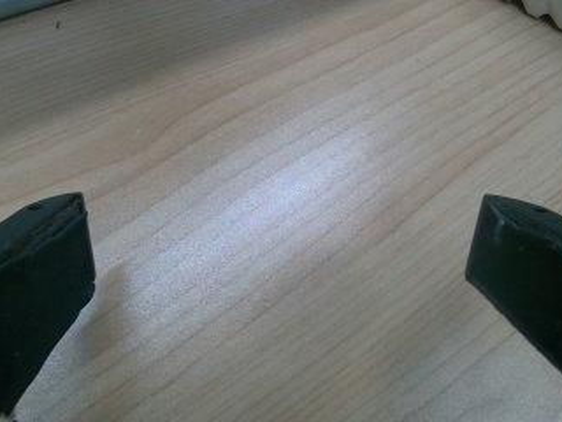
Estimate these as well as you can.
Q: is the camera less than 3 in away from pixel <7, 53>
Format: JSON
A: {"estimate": false}
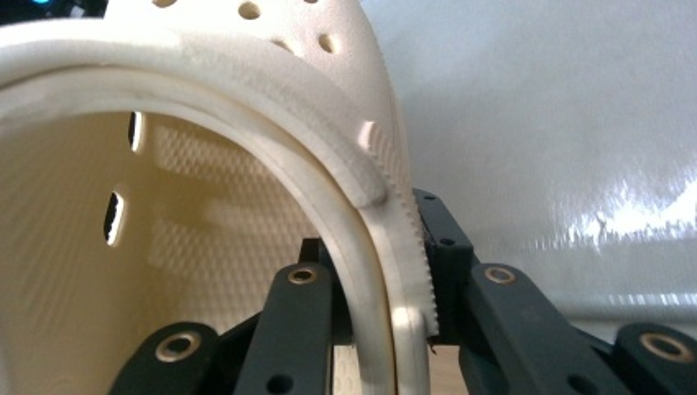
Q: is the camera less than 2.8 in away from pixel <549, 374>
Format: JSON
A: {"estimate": true}
